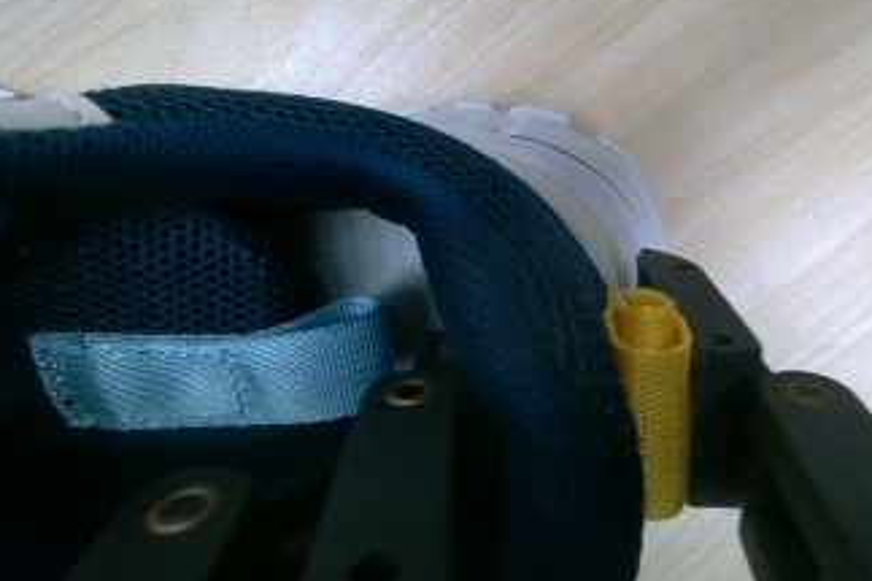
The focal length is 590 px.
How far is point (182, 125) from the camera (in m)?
0.074
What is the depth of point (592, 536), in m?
0.068
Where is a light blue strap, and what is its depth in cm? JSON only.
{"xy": [287, 374], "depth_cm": 9.2}
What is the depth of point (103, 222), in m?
0.082
